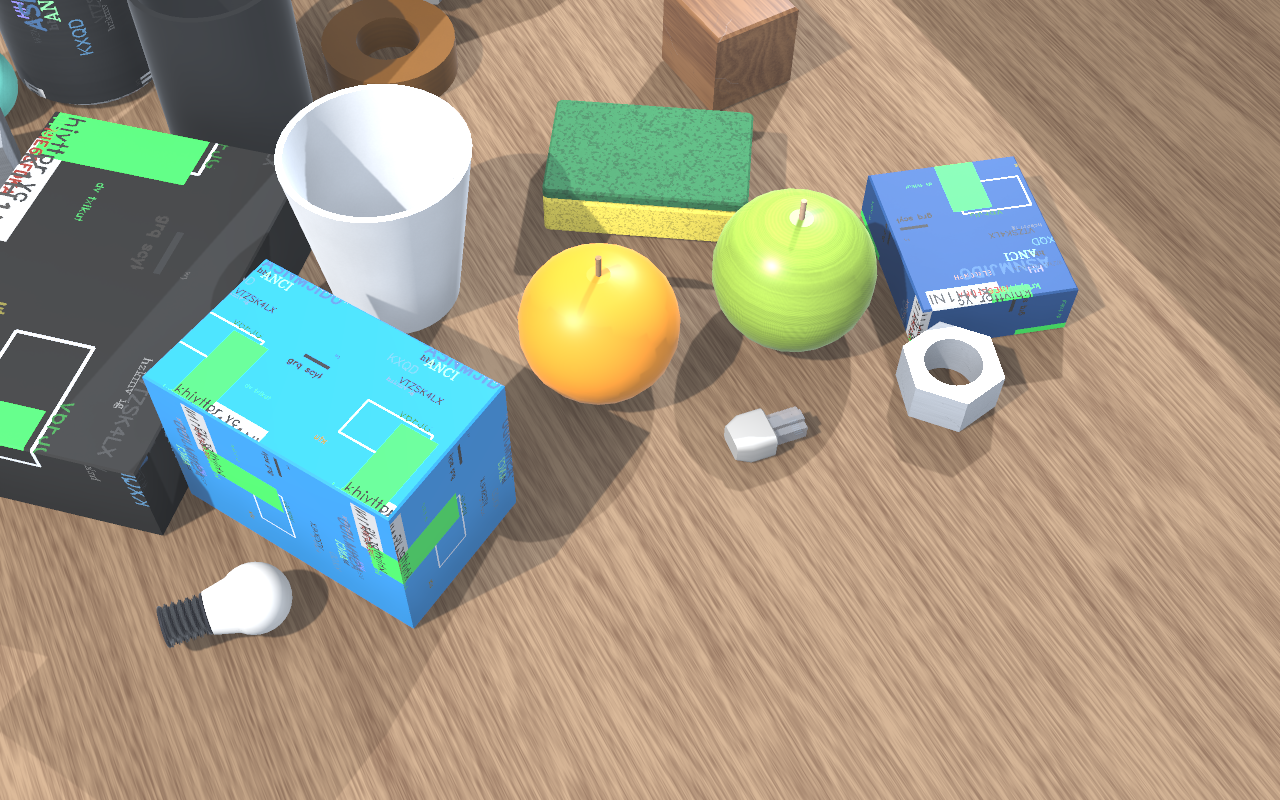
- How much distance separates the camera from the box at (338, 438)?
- Somewhere near 52.5 centimetres.
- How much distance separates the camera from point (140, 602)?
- Somewhere near 57.6 centimetres.
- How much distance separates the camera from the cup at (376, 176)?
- Somewhere near 65.7 centimetres.
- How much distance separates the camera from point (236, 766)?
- Somewhere near 53.7 centimetres.
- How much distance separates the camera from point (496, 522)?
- Somewhere near 59.6 centimetres.
